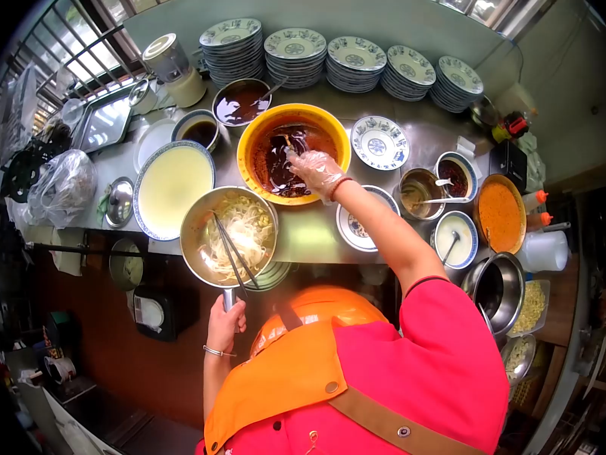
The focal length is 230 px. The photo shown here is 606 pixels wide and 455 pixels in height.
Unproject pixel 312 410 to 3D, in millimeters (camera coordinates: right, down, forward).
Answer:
(6, 177, 175)

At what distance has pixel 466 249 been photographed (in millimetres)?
617

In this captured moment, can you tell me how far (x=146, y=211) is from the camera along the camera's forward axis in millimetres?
579

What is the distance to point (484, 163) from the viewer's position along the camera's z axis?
727mm

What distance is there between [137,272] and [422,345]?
5.462 ft

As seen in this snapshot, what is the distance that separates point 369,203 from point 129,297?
1641mm

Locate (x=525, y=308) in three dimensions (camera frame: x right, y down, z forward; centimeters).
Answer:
(87.1, 31.8, 55.2)

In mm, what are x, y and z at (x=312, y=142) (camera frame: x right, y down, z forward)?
(27, -267, 698)

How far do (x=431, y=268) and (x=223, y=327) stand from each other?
0.38 metres

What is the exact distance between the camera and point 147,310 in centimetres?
96.8

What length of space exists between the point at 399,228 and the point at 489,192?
54.4cm

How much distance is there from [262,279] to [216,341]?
73.7 cm

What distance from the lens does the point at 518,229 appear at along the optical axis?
0.61 metres

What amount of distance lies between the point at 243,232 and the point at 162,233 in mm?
269

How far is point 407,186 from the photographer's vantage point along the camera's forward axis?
710 millimetres

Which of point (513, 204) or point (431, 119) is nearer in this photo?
point (513, 204)

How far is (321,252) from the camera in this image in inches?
39.90

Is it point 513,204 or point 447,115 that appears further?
point 447,115

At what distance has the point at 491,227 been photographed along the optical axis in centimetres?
59.6

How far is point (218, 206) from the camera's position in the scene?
53.5cm
